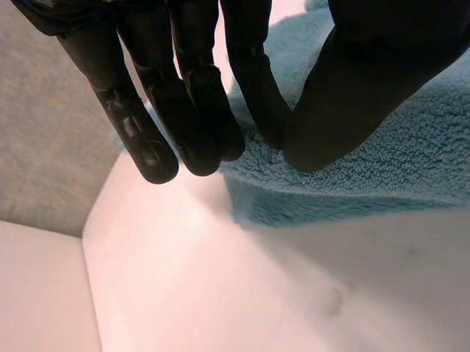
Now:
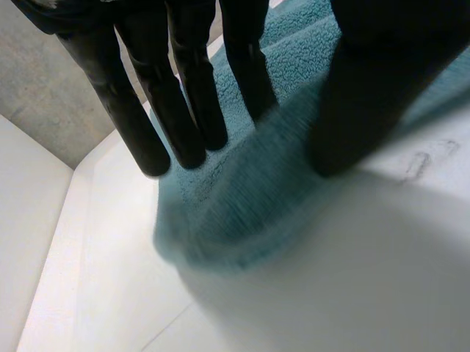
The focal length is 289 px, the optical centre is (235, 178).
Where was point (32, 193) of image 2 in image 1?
[62, 287]
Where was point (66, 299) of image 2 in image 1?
out of view
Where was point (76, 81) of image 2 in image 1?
[50, 164]
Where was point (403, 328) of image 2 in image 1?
out of view
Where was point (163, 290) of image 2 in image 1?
out of view
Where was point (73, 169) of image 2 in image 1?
[80, 237]
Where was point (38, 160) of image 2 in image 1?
[50, 248]
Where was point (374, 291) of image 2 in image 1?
out of view
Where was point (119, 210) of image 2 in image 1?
[146, 300]
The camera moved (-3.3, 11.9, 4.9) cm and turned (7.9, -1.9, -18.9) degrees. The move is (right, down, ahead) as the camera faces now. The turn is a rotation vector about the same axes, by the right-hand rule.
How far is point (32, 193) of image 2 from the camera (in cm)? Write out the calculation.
In image 1: (62, 287)
Lens distortion: small
Corrected for the turn = (62, 287) rotated by (-7.9, 1.9, 18.9) degrees = (34, 268)
Parallax in y = 268 − 193 = 75 px
Pixels from centre = 268 − 178 = 90 px
Depth = (focal length × move down − pixels from centre × move ahead) ÷ parallax = (289 × 11.9 − 90 × 4.9) ÷ 75 = (3439.1 − 441) ÷ 75 = 2998.1 ÷ 75 = 40.0 cm
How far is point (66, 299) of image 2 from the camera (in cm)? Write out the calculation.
In image 1: out of view, so can't triangulate
Depth ≈ 22.5 cm
